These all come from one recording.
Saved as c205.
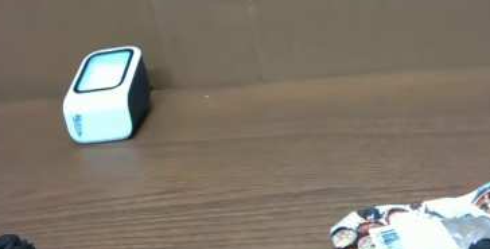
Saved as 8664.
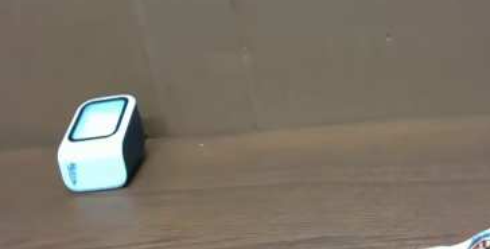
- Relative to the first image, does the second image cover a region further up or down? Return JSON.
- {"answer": "up"}
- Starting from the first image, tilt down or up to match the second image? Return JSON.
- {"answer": "up"}
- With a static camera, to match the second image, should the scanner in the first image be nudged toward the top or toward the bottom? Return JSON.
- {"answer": "toward the bottom"}
